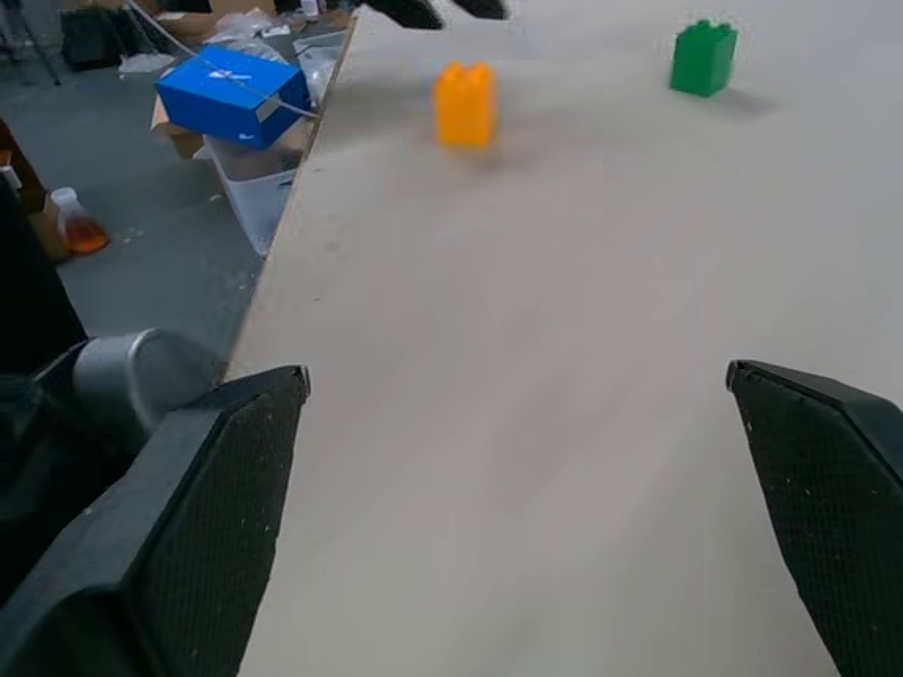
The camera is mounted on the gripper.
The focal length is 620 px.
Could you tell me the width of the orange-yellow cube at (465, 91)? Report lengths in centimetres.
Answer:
3.6
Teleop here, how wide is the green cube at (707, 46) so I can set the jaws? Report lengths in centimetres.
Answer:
4.0
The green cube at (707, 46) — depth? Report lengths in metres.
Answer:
0.407
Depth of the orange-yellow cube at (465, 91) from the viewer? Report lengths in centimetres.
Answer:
35.2
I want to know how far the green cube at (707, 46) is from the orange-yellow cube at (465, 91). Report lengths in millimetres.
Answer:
175
